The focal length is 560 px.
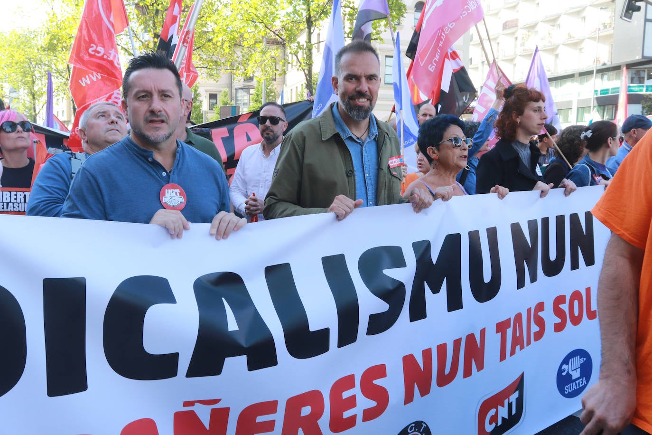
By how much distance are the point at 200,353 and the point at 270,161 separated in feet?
10.9

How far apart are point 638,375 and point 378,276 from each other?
1.24m

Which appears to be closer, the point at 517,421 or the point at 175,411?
the point at 175,411

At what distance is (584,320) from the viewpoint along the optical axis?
139 inches

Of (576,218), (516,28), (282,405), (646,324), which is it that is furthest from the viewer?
(516,28)

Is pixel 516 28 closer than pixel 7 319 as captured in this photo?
No

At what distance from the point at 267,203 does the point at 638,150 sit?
1809 mm

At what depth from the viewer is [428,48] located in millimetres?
6277

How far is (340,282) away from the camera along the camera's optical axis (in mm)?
2502

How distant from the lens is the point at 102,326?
198 cm

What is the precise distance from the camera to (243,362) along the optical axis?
2.17 metres

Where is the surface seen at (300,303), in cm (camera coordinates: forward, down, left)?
(238, 37, 11)

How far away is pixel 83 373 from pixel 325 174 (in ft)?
4.88

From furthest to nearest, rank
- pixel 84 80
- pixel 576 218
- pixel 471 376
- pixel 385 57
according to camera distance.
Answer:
pixel 385 57
pixel 84 80
pixel 576 218
pixel 471 376

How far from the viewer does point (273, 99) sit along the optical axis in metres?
53.4

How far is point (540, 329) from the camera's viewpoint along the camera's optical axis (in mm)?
3229

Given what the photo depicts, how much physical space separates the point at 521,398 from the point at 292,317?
1.56 meters

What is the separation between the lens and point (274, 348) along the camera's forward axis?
224 centimetres

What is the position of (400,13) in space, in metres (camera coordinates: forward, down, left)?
(18.20, -6.66, -2.44)

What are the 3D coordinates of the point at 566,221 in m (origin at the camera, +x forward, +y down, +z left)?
(3.55, 0.02, -1.53)

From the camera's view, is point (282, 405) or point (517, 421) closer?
point (282, 405)

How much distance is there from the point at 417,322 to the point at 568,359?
1.33m

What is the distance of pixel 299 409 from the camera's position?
226 centimetres
